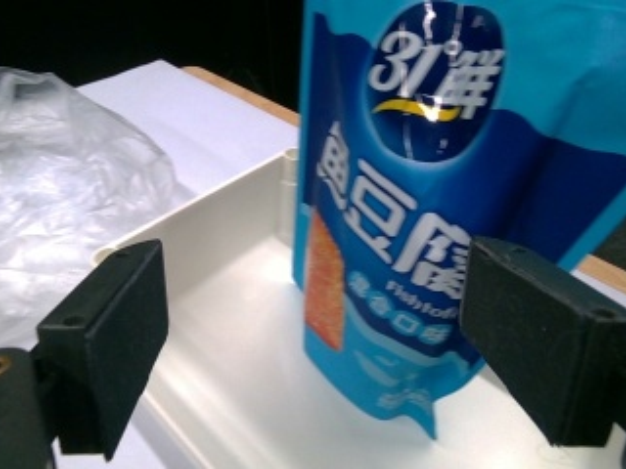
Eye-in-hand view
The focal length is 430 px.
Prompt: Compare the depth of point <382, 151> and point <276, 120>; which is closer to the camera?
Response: Point <382, 151>.

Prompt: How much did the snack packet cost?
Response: Can't tell from the photo.

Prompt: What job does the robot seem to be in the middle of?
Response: Probably picking up or placing a food packet.

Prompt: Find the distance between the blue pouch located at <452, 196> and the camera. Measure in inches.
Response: Roughly 6.9 in.

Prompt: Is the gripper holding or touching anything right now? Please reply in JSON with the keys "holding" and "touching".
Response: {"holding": null, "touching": null}

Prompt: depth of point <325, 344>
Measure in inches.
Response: Roughly 11.0 in.

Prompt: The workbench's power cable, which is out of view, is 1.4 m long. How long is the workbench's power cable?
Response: 1.4 m

